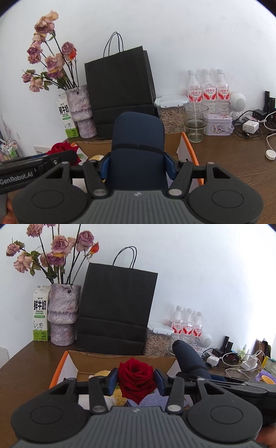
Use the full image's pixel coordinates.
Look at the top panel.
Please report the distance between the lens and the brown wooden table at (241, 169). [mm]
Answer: 224 mm
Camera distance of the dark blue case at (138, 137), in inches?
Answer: 4.8 in
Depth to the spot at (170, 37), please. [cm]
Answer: 42.1 cm
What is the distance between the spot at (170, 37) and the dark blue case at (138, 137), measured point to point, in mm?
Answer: 488 mm
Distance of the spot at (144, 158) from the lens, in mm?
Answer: 114 mm
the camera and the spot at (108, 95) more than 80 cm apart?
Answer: No
